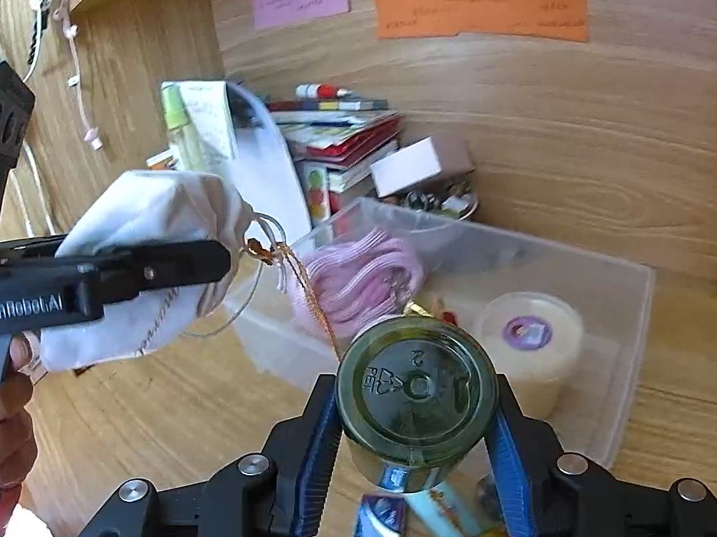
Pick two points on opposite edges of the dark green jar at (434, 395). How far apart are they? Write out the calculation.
Real size ≈ 4.2 cm
Opposite edges: (342, 421), (496, 379)
Size in pixels = sqrt((496 - 342)^2 + (421 - 379)^2) = 160 px
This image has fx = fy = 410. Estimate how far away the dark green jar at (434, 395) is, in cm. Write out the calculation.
Depth = focal length * real size / size in pixels = 410 * 4.2 / 160 = 10.8 cm
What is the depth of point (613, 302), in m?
0.279
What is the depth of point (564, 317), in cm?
23.4
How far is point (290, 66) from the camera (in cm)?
44.1
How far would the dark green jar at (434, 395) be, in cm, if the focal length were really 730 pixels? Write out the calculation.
Depth = focal length * real size / size in pixels = 730 * 4.2 / 160 = 19.2 cm
